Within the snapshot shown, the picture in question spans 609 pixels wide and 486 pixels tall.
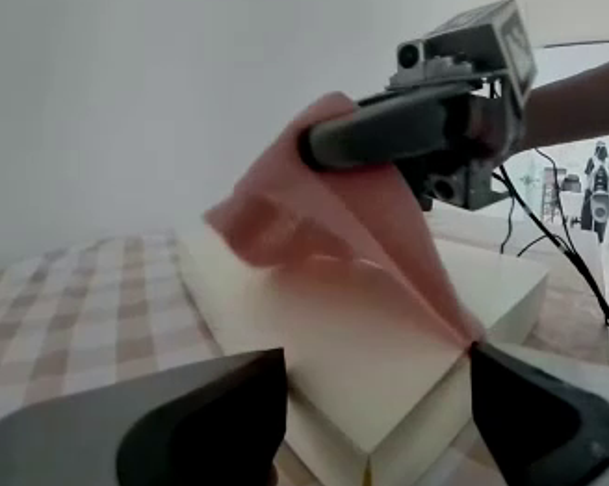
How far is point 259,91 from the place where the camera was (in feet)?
1.926

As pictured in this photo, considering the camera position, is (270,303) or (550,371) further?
(270,303)

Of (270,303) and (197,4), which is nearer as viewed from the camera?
(270,303)

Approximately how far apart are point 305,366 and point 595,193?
3.660m

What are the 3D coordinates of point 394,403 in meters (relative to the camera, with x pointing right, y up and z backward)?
(0.030, -0.060, -0.093)

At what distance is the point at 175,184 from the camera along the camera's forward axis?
553 millimetres

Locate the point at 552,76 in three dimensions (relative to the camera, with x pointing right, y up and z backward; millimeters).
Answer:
(2549, 1770, -1881)

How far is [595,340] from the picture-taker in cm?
16.7

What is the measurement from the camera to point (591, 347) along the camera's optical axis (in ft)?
0.526

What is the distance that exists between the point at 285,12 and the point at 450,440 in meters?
0.799

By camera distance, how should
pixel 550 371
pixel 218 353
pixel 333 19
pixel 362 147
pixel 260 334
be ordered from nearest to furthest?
pixel 550 371, pixel 362 147, pixel 260 334, pixel 218 353, pixel 333 19

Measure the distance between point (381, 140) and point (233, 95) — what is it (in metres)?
0.544

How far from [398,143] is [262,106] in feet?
1.830

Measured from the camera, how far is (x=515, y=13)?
0.114 m

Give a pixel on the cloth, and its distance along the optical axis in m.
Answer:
(322, 214), 0.138 m

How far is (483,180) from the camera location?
0.543 ft

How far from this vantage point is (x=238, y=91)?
566 millimetres

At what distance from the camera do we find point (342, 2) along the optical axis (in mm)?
615
